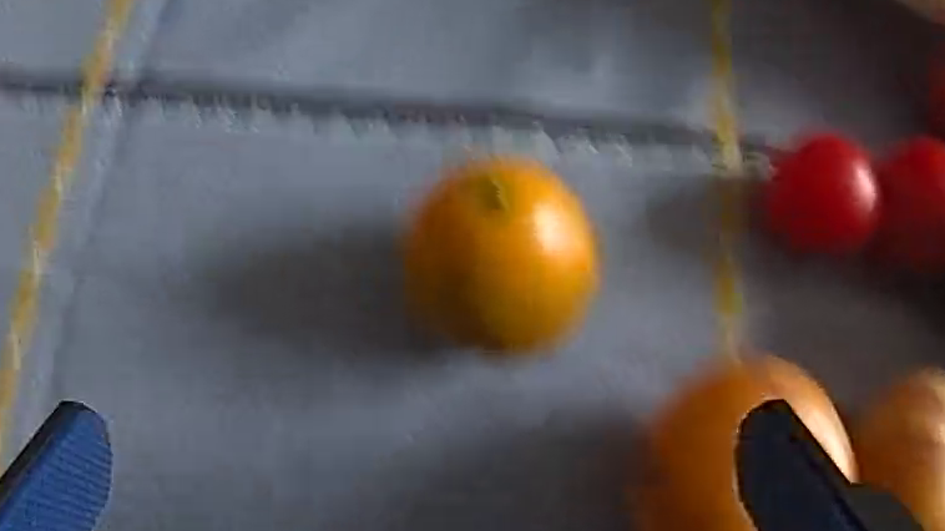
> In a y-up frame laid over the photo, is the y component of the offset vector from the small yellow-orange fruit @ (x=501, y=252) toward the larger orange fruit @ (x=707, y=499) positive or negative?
negative
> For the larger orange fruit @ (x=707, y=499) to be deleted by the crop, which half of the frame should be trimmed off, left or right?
right
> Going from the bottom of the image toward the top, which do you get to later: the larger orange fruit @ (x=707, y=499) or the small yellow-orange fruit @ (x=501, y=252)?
the small yellow-orange fruit
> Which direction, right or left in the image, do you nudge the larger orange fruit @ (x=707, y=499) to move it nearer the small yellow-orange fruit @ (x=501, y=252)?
left
